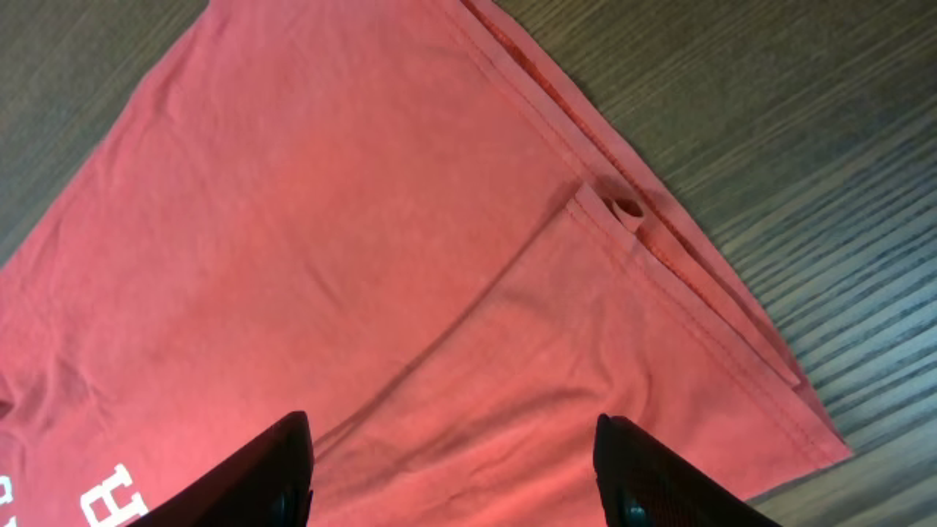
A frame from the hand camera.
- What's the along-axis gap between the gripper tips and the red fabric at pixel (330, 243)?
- 0.171 metres.
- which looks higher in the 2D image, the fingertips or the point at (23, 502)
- The fingertips.
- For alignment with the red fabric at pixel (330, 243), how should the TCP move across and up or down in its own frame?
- 0.075 metres left, 0.029 metres down.
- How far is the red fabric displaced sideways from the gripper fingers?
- 0.075 metres left.
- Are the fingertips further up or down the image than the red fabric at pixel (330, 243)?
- Down.
